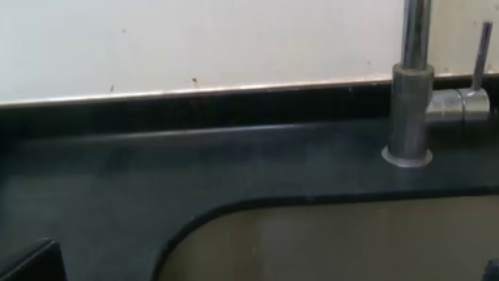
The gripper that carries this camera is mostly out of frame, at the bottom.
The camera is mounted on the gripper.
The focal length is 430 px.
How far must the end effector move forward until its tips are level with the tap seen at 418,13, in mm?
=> about 297 mm
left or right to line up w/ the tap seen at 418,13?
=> right
